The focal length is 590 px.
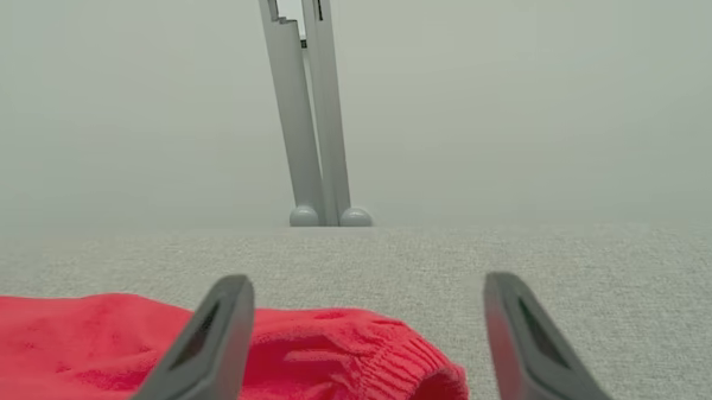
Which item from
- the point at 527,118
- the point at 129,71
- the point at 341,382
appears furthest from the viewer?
the point at 129,71

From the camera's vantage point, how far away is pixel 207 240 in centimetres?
43.1

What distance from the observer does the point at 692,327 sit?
0.288 m

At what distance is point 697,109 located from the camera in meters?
0.617

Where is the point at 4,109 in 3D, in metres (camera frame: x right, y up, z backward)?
(-0.462, 0.119, -0.770)

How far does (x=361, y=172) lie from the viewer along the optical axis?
2.351ft

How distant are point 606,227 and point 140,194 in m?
0.609

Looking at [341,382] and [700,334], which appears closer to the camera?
[341,382]

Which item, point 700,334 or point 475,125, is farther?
point 475,125

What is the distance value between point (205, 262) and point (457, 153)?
375 millimetres

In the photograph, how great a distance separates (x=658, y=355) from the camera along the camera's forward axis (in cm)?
27.1

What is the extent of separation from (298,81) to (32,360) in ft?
1.643

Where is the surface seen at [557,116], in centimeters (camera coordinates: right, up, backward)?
(21.9, 8.9, -64.6)

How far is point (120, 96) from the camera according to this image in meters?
0.736

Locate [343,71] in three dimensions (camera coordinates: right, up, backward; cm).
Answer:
(-1.3, 14.2, -66.9)

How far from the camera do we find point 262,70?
69.3 centimetres

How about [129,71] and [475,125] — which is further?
[129,71]

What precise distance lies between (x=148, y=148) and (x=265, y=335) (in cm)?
61.7

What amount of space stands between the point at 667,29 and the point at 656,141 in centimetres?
11.7

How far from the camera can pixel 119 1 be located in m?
0.687

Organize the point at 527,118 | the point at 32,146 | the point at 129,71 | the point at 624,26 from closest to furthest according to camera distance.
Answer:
1. the point at 624,26
2. the point at 527,118
3. the point at 129,71
4. the point at 32,146

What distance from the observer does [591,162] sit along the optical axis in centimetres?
66.0

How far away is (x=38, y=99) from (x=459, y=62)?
1.745ft
